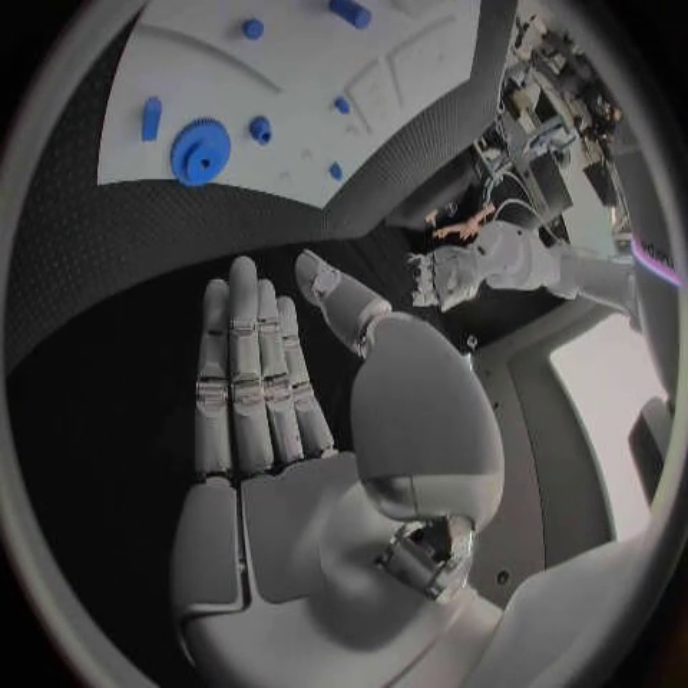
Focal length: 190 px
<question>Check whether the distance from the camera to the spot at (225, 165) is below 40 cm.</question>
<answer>yep</answer>
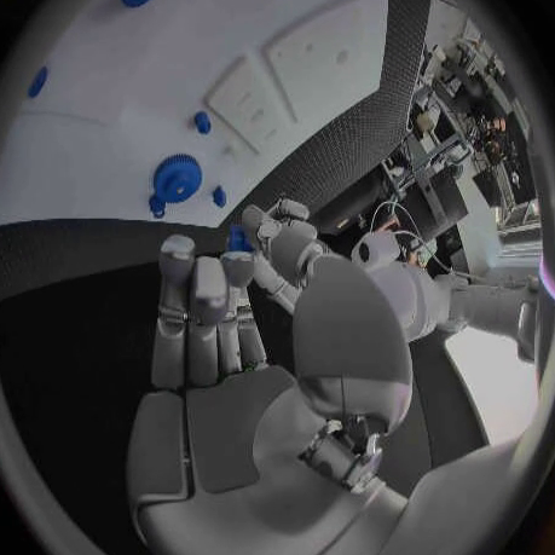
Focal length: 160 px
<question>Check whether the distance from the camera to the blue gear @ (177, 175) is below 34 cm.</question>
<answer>yep</answer>
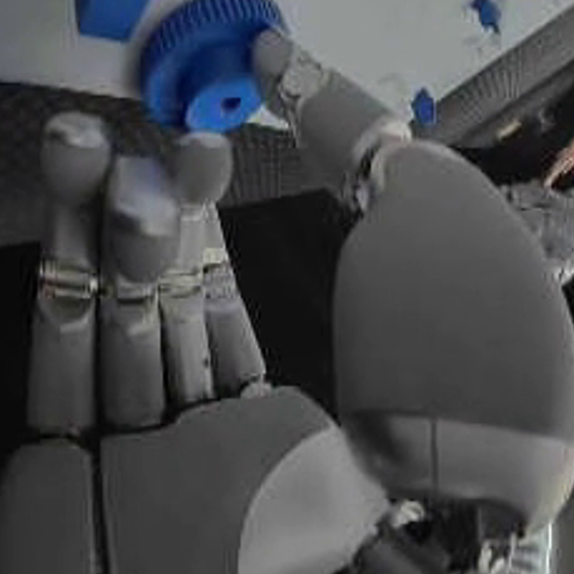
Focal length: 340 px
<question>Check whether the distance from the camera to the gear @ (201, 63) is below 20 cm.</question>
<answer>yep</answer>
